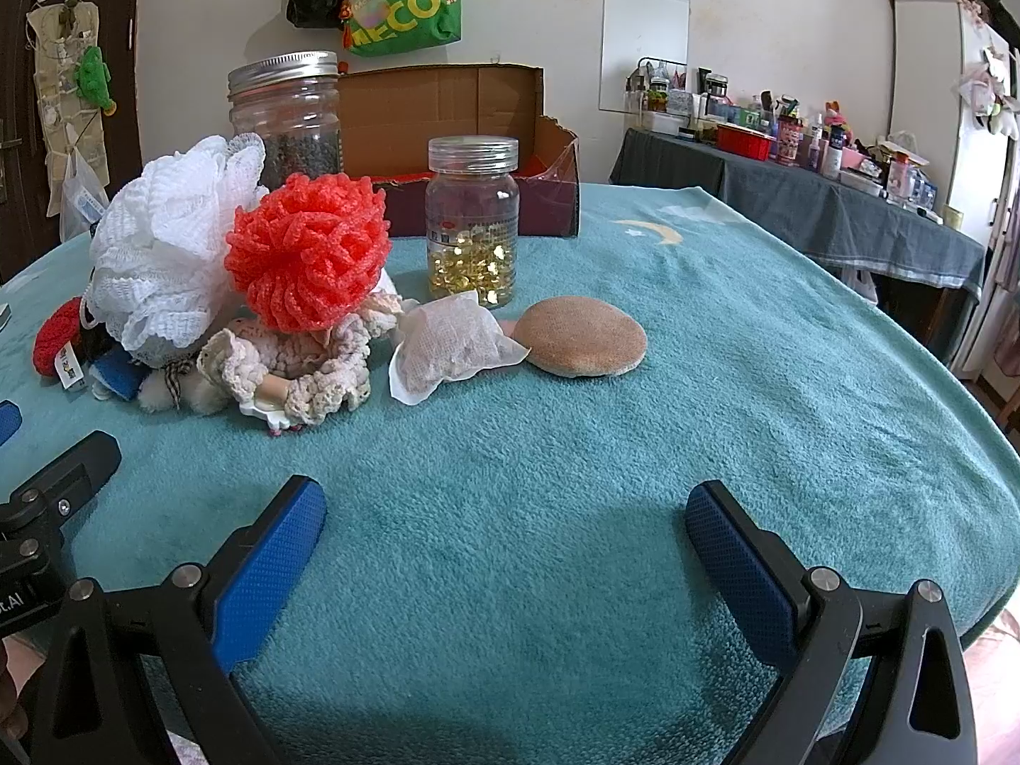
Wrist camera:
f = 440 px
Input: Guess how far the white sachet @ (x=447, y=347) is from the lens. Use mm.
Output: Maybe 153mm.
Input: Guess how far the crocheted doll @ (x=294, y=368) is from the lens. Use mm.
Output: Maybe 142mm.
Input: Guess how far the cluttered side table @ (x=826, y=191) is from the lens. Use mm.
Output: Maybe 704mm.
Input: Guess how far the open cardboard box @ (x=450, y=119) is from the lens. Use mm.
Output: Maybe 474mm.
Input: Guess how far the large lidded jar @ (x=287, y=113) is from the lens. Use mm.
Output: Maybe 158mm.
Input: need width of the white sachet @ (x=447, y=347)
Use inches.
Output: Around 1.7in, I'd say.
